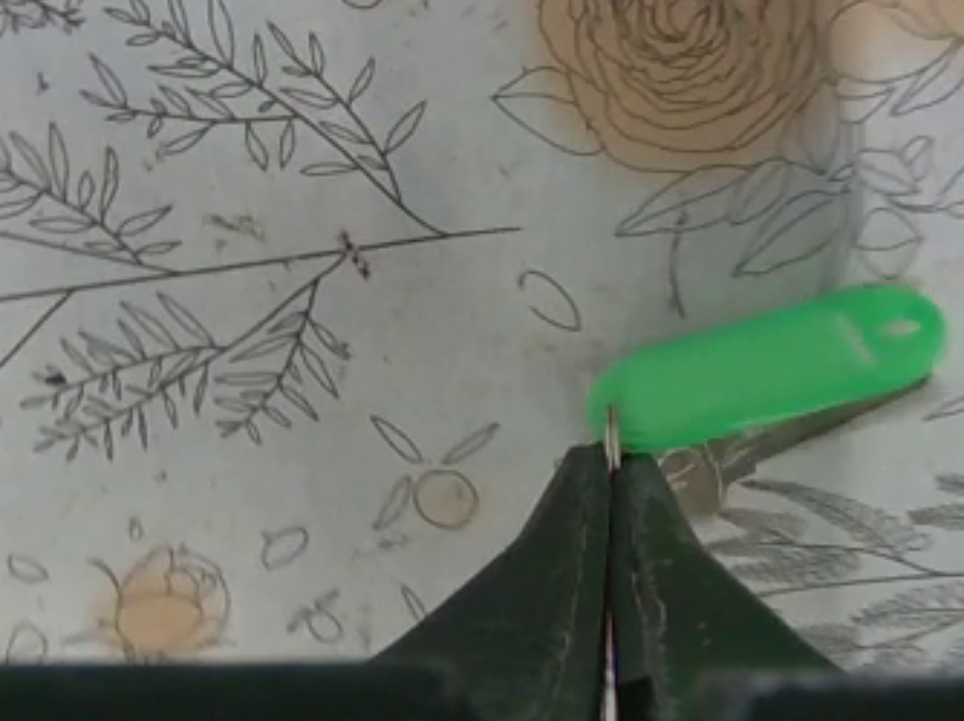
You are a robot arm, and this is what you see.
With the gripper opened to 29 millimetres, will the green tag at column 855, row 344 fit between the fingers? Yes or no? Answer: Yes
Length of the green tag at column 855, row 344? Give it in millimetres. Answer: 51 millimetres
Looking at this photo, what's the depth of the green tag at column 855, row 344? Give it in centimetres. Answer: 15.2 centimetres
